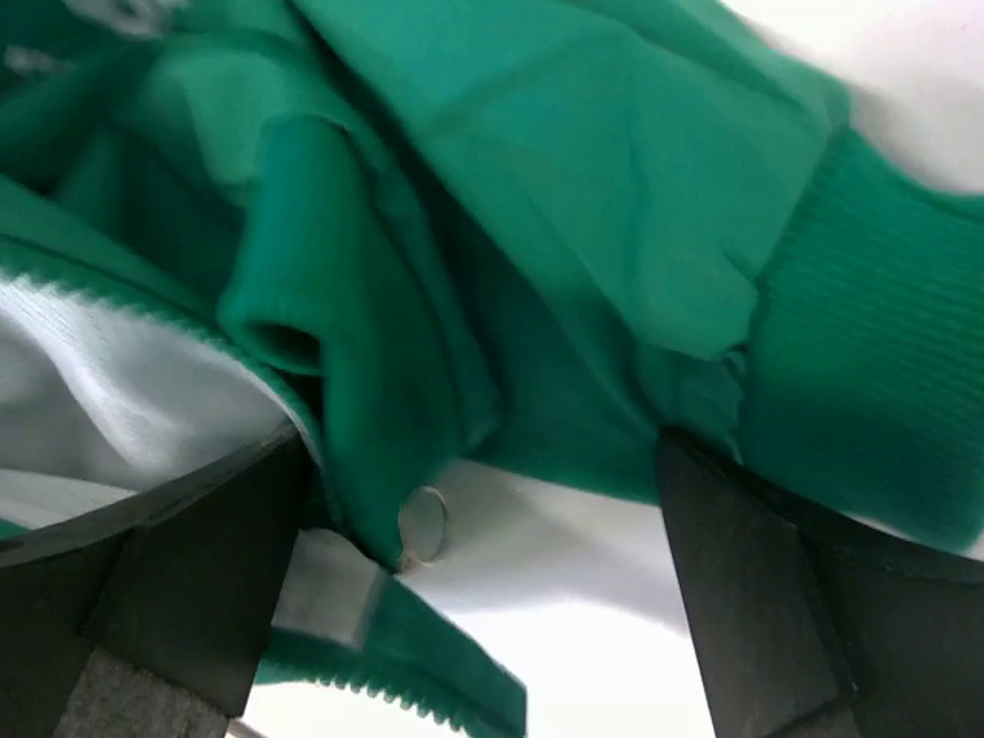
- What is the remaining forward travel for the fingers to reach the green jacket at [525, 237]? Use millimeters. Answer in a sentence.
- Moving straight along its axis, the tool tip reaches the level of the green jacket at [525, 237] after 24 mm.
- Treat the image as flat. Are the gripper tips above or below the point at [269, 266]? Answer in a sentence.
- The gripper tips appear below the point at [269, 266] in the image.
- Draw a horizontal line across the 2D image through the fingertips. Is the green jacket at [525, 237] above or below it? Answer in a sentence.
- The green jacket at [525, 237] appears above the fingertips in the 2D image.
